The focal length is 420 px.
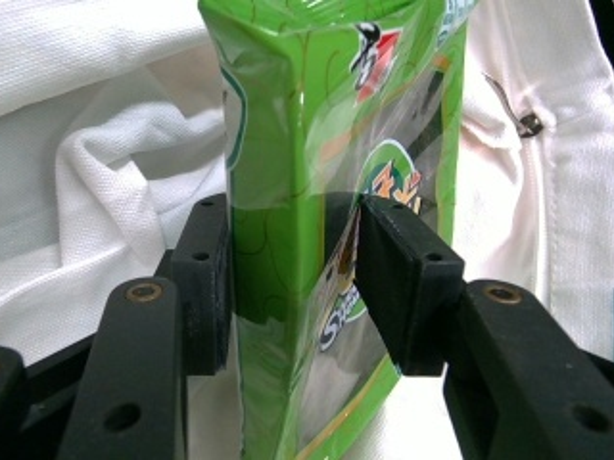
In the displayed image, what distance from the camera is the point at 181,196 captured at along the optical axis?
13.7 centimetres

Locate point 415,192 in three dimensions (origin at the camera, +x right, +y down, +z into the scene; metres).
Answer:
(0.032, -0.011, 0.129)

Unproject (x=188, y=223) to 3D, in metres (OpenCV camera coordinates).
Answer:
(-0.025, -0.001, 0.088)

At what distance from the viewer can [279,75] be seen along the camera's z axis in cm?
6.7

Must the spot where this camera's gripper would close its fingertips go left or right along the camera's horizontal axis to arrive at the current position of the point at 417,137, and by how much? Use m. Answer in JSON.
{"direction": "right", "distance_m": 0.030}

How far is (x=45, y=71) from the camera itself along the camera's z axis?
95mm

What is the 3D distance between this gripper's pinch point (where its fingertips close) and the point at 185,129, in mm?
60

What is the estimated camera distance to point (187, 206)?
13.4 cm

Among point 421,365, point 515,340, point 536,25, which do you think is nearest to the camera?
point 515,340

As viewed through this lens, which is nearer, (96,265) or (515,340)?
(515,340)

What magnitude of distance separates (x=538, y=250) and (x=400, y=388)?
3.11 inches

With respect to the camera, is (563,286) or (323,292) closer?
(323,292)

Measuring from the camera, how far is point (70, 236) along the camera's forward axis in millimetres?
114

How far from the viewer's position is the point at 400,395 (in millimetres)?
153

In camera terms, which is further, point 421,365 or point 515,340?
point 421,365

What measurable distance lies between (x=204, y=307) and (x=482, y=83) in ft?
0.49

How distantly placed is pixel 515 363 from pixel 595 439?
12 millimetres

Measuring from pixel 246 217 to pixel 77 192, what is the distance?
0.205 feet

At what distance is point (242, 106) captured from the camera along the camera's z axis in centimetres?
7.2

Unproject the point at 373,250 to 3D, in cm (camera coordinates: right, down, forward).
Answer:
(1.5, 0.5, 9.6)

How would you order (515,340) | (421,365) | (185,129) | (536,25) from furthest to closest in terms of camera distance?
(536,25) > (185,129) > (421,365) > (515,340)

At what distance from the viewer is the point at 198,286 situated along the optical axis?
0.07 metres

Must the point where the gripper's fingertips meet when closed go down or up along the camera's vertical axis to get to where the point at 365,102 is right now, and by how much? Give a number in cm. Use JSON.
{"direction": "up", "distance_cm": 2.8}

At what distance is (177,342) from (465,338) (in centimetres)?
4.8

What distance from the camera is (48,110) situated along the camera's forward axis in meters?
0.11

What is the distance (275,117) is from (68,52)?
66 millimetres

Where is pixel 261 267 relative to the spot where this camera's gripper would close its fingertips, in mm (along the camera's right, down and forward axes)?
(-9, 6, -29)
